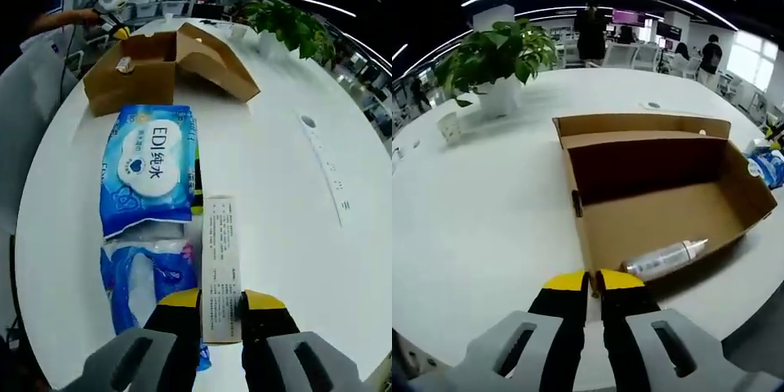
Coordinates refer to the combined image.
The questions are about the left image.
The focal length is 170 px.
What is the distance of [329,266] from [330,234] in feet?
0.175

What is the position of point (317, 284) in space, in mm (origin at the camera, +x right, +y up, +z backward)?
(167, -123, -173)

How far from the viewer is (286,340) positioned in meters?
0.044

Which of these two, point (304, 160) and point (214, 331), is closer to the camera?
point (214, 331)

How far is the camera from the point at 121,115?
20.8 centimetres

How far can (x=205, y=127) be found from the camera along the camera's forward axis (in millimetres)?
263

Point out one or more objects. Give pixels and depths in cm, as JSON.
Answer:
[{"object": "blue wipes pack", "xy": [150, 175], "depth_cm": 18.3}, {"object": "box", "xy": [155, 69], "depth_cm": 20.7}, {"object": "long white printed carton", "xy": [220, 265], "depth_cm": 11.3}]

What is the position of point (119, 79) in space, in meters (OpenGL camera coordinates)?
(-0.127, 0.183, -0.207)

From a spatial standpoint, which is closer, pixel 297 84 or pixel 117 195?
pixel 117 195

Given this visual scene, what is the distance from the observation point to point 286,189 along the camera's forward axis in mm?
230

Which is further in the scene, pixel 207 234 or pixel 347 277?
pixel 347 277

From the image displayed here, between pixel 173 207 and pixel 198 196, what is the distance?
0.046m

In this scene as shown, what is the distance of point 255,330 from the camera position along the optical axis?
0.059 m

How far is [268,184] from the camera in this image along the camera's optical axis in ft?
0.757

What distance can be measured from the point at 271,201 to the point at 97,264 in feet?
0.779

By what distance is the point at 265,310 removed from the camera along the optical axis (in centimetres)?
7.4

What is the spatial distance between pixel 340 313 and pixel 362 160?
405 mm

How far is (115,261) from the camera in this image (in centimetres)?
12.5
